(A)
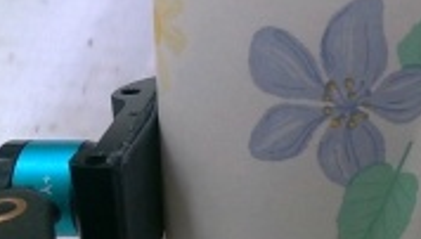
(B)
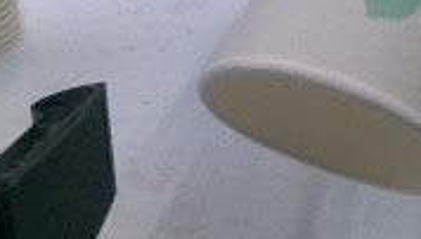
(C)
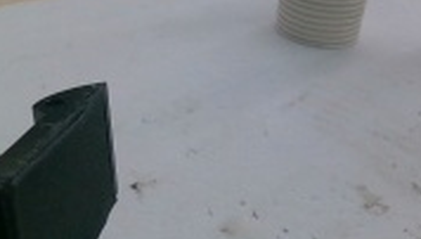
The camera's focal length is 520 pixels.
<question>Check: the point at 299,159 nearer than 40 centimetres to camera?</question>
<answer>Yes</answer>
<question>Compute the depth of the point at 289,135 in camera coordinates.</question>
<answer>Close to 29.9 centimetres.</answer>
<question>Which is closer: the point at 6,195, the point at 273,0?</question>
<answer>It looks like the point at 6,195 is nearer.</answer>
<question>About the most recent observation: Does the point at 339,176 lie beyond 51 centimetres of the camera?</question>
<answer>No</answer>
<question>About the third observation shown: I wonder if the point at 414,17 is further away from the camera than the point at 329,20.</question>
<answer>Yes</answer>
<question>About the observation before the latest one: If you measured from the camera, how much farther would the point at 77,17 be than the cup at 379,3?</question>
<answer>I'd say 25.5 centimetres.</answer>
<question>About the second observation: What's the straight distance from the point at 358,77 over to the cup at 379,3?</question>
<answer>Approximately 1.8 centimetres.</answer>
